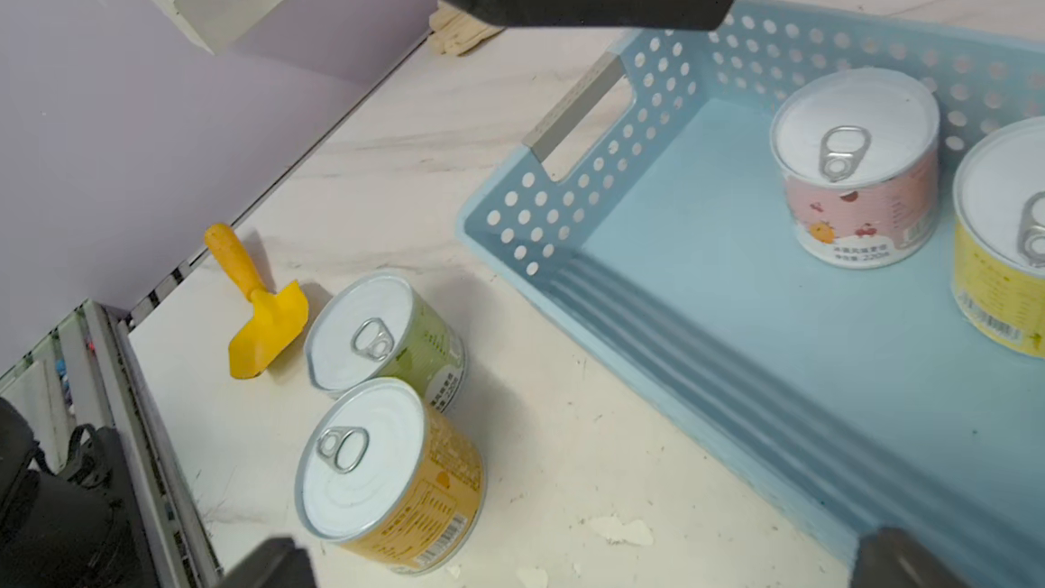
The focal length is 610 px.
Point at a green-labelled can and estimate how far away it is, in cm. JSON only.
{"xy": [380, 334], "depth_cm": 34.7}
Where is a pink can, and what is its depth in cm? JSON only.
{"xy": [860, 124], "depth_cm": 29.7}
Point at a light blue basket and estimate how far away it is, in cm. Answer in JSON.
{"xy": [830, 375], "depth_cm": 29.2}
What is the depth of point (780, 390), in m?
0.297
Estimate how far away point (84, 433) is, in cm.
49.1
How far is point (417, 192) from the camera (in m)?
0.523
